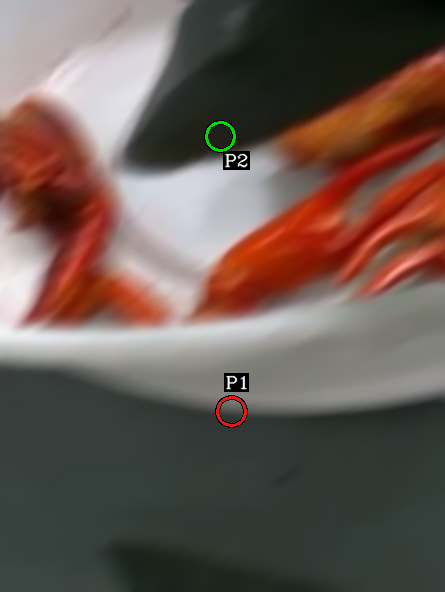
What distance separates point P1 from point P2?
9.3 cm.

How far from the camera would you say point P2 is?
13.1 cm.

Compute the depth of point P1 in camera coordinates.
19.3 cm.

